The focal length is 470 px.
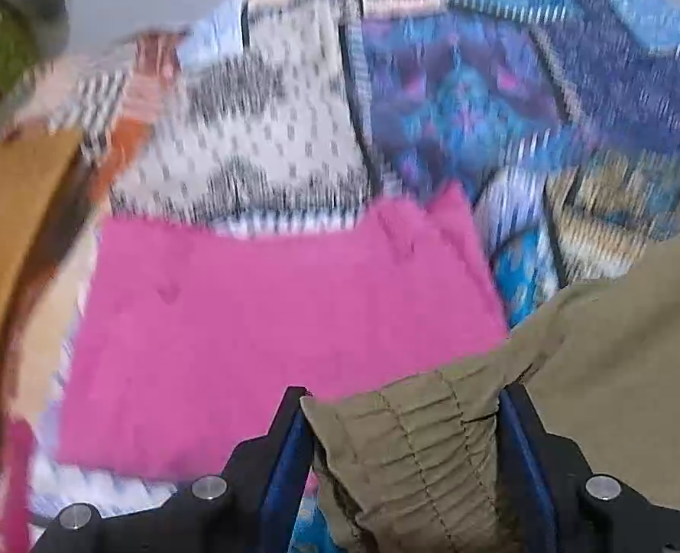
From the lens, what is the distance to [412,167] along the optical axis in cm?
32.4

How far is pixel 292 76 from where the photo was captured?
40.0 cm

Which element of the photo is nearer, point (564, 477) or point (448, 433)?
point (564, 477)

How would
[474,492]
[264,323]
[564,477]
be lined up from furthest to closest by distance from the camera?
[264,323] → [474,492] → [564,477]

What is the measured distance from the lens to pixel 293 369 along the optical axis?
0.802ft

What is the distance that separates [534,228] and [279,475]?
19.6cm

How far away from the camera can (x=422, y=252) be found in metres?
0.27

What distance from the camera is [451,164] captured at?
29.2 centimetres

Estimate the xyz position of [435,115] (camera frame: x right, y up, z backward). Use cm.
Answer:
(7.7, 13.5, -37.2)

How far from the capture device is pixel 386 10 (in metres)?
0.41

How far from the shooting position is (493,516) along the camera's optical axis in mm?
97

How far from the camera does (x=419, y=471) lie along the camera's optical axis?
107 millimetres

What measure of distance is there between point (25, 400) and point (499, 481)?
0.27m

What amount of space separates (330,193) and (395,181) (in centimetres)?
5.3

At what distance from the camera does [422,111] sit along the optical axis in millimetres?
378

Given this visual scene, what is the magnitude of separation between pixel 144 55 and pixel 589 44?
64.1 cm

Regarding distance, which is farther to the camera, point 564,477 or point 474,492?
point 474,492

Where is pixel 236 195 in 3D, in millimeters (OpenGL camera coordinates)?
(-78, 60, -342)

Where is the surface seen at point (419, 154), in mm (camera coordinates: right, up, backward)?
(55, 88, -327)

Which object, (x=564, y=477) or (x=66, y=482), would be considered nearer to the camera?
(x=564, y=477)

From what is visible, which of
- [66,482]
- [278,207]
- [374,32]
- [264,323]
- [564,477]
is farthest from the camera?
[374,32]

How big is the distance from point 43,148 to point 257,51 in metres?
0.29

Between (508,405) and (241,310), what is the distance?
198mm
